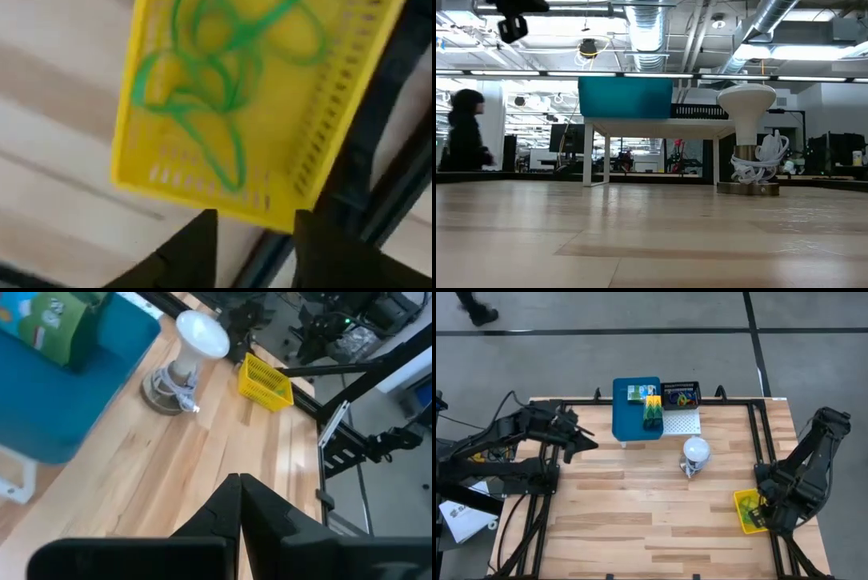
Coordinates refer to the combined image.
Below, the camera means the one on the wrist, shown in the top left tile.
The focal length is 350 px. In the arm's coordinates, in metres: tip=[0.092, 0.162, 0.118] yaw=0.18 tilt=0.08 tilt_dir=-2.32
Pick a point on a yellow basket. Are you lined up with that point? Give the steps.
Yellow basket: at (351, 33)
Spot straight below the gripper: (253, 110)
Offset right in the image ≈ 0.050 m
Offset up in the image ≈ 0.050 m
Image right, in the arm's axes = (cos(yaw), sin(yaw)) = (cos(0.18), sin(0.18)) = (0.984, 0.179)
Image up, in the arm's axes = (-sin(yaw), cos(yaw)) = (-0.179, 0.984)
Move = offset right × image right + offset up × image up = 0.050 × (0.984, 0.179) + 0.050 × (-0.179, 0.984) = (0.040, 0.058) m
Goal = tip + move = (0.092, 0.162) + (0.040, 0.058) = (0.132, 0.220) m
Distance to move = √(0.040² + 0.058²) = 0.070 m
Lined up (within 0.02 m)? 0.070 ≥ 0.02, so no
